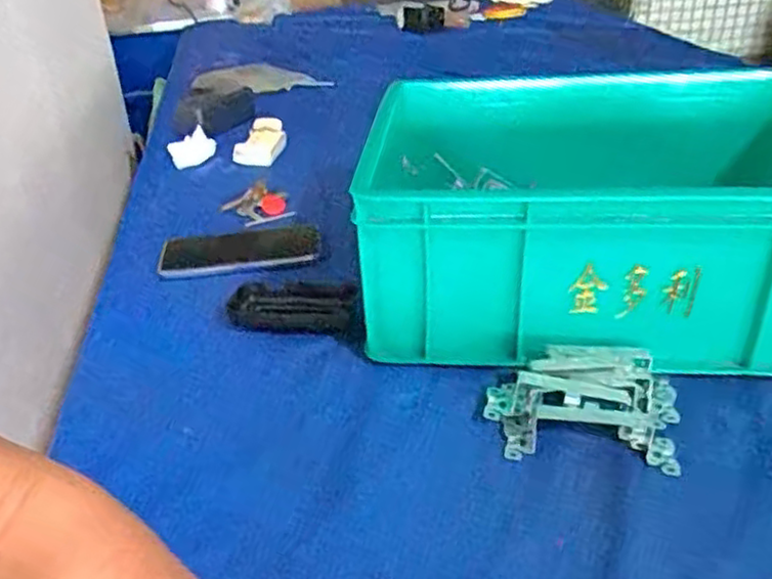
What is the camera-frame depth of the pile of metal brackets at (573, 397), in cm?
47.8
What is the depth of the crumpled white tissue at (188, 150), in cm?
99.6
